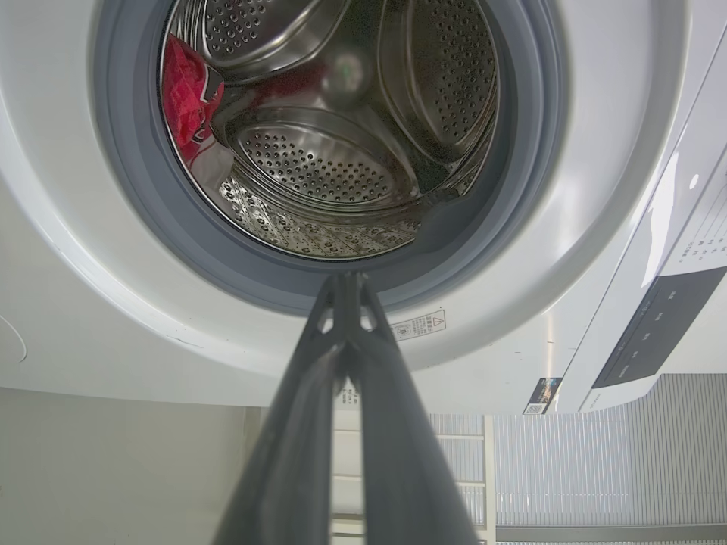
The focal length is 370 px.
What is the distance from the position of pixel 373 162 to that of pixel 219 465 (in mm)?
1215

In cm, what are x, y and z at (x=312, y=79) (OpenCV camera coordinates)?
(-8.4, -31.8, 59.8)

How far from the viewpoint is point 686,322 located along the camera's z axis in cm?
37.7

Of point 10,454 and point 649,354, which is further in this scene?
point 10,454

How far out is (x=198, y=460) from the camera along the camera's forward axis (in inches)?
45.40

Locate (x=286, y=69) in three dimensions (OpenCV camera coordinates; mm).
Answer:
(-126, -331, 591)

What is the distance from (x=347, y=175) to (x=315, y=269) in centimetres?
35.7

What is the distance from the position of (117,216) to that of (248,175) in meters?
0.383

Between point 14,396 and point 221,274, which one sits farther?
point 14,396

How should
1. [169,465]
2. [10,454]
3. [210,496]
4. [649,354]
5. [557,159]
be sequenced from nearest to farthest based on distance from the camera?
[557,159]
[649,354]
[10,454]
[169,465]
[210,496]

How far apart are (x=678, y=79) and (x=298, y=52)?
50.9 centimetres

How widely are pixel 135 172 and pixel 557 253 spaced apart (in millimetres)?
361

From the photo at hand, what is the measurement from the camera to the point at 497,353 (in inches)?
14.79

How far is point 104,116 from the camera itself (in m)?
0.268

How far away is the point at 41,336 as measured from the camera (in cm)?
38.1

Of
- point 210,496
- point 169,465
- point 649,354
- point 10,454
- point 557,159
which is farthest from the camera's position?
point 210,496

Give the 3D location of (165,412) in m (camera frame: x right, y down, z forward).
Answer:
(-0.511, 0.363, 0.948)

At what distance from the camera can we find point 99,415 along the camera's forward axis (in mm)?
706

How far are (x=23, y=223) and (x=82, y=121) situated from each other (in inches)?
4.27

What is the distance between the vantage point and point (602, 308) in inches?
13.60

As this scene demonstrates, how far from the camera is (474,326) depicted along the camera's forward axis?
375 mm

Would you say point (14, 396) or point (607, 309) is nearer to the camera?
point (607, 309)

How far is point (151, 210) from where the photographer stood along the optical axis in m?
0.312
